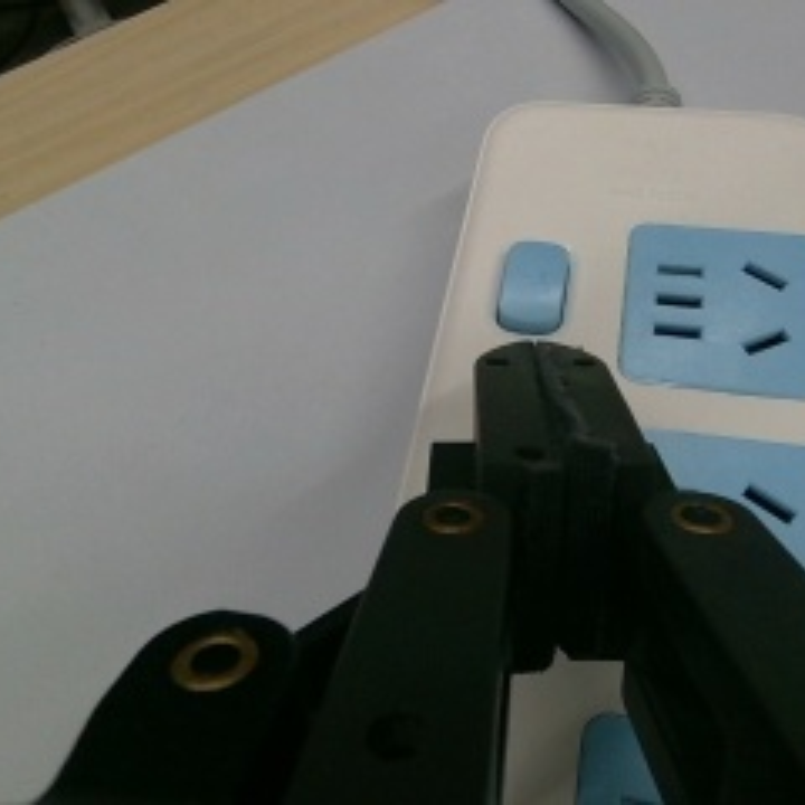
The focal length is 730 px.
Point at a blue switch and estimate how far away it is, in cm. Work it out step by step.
Position in the image: (534, 283)
Endpoints: (501, 288), (565, 288)
Size in pixels = 565 - 501 = 64 px
Real size ≈ 1.1 cm
Distance from the camera = focal length × real size / size in pixels = 730 × 1.1 / 64 = 12.5 cm
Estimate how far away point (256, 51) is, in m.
0.251
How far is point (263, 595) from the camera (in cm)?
13.6
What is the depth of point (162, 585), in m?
0.138
